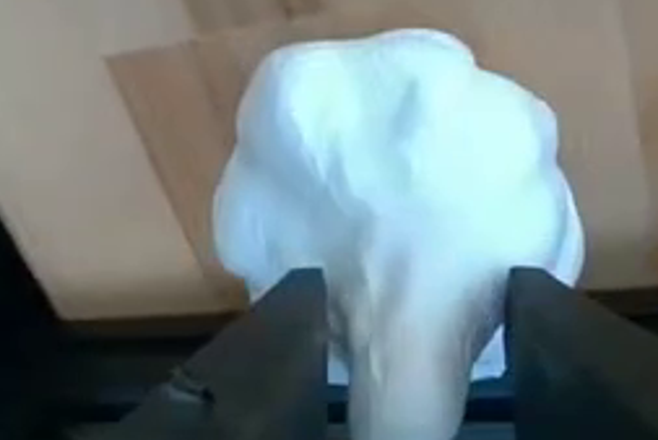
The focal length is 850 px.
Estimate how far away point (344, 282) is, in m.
0.10
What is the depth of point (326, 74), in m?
0.11
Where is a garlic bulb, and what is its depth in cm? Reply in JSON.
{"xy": [399, 227], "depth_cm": 10.4}
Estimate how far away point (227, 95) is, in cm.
15.0
